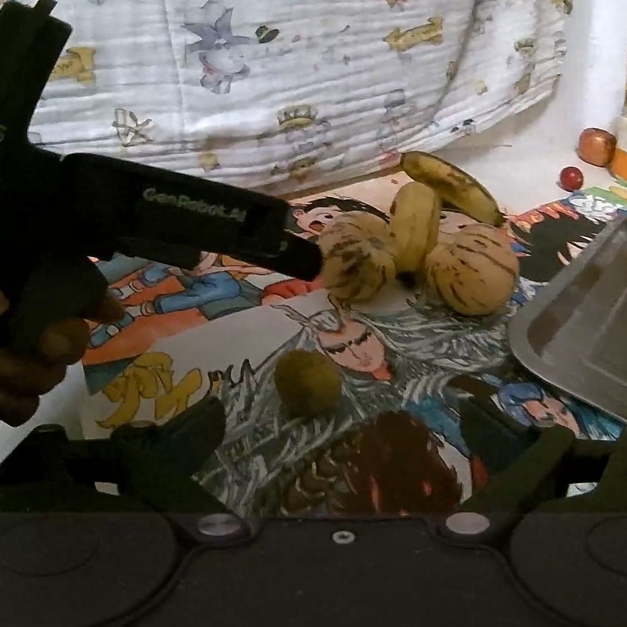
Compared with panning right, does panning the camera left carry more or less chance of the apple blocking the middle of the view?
less
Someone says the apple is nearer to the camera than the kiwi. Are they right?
no
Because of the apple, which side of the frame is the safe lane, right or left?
left
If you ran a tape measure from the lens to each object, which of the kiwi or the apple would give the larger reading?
the apple
